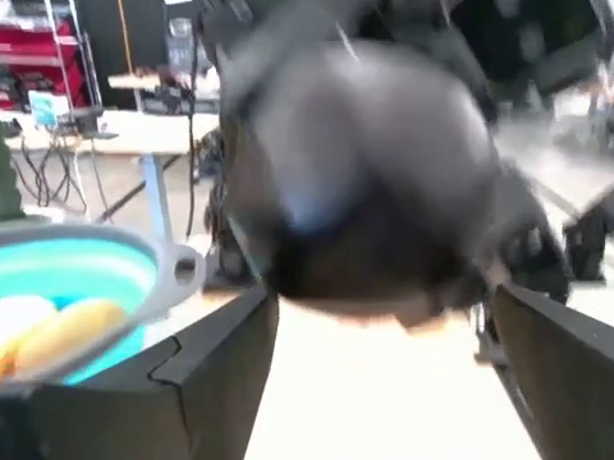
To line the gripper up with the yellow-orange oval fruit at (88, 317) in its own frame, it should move 182 mm left and 87 mm down.
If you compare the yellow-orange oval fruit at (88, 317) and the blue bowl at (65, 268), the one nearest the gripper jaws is the yellow-orange oval fruit.
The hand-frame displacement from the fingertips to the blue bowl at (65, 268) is 234 mm left, 79 mm down and 193 mm forward.
